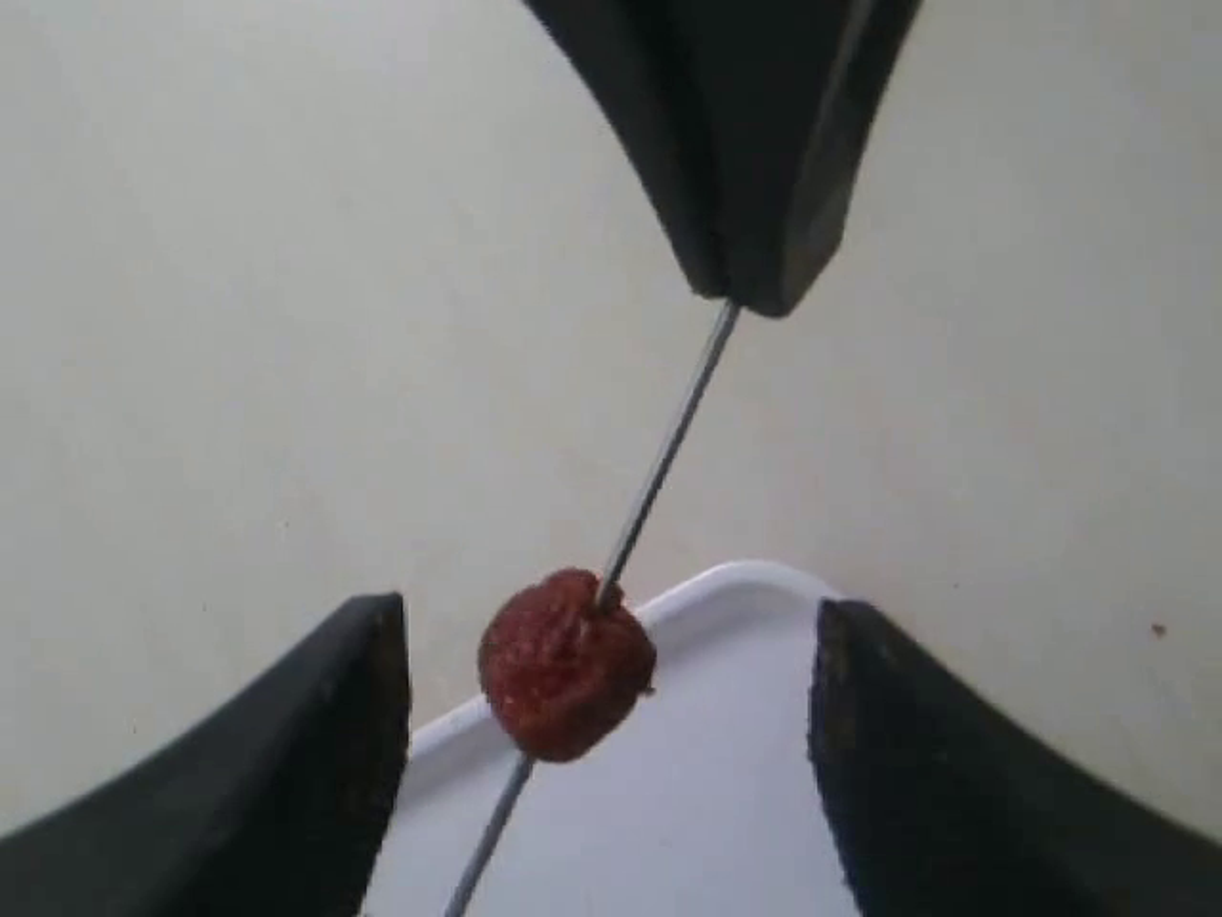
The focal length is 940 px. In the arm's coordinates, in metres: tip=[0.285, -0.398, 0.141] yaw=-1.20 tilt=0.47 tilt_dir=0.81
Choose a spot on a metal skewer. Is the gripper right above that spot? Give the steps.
Metal skewer: at (503, 812)
Where the gripper would land: (726, 562)
Gap right in the picture ≈ -0.066 m
Gap up in the picture ≈ -0.073 m
Picture right, in the arm's axes = (cos(yaw), sin(yaw)) = (cos(-1.20), sin(-1.20)) = (0.362, -0.932)
Picture up, in the arm's axes = (-sin(yaw), cos(yaw)) = (0.932, 0.362)
Move = gap right × picture right + gap up × picture up = -0.066 × (0.362, -0.932) + (-0.073) × (0.932, 0.362) = (-0.092, 0.035) m
New position = tip + move = (0.285, -0.398) + (-0.092, 0.035) = (0.193, -0.363) m
Distance to move = √((-0.092)² + 0.035²) = 0.098 m
Lined up (within 0.02 m)? 0.098 ≥ 0.02, so no
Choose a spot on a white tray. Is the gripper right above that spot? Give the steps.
White tray: at (690, 812)
Where the gripper would land: (726, 562)
Gap right in the picture ≈ -0.011 m
Gap up in the picture ≈ -0.071 m
Picture right, in the arm's axes = (cos(yaw), sin(yaw)) = (cos(-1.20), sin(-1.20)) = (0.362, -0.932)
Picture up, in the arm's axes = (-sin(yaw), cos(yaw)) = (0.932, 0.362)
Move = gap right × picture right + gap up × picture up = -0.011 × (0.362, -0.932) + (-0.071) × (0.932, 0.362) = (-0.070, -0.015) m
New position = tip + move = (0.285, -0.398) + (-0.070, -0.015) = (0.215, -0.413) m
Distance to move = √((-0.070)² + (-0.015)²) = 0.072 m
Lined up (within 0.02 m)? 0.072 ≥ 0.02, so no
